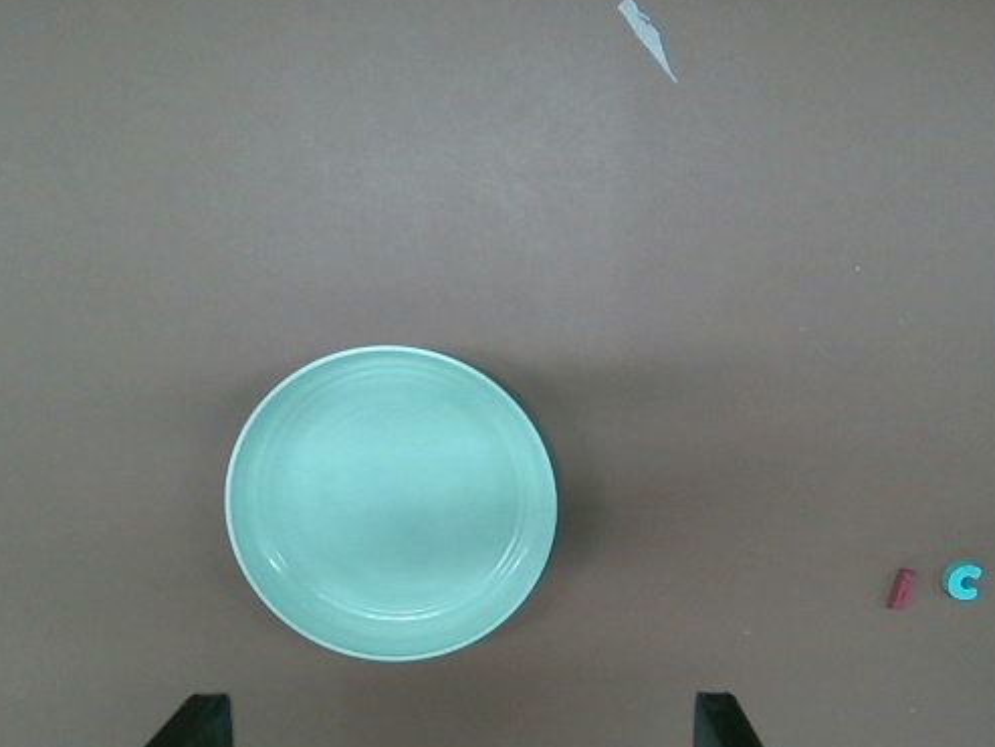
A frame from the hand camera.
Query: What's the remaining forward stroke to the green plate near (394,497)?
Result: 32.4 centimetres
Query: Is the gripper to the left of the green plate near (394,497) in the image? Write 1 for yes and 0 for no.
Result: 0
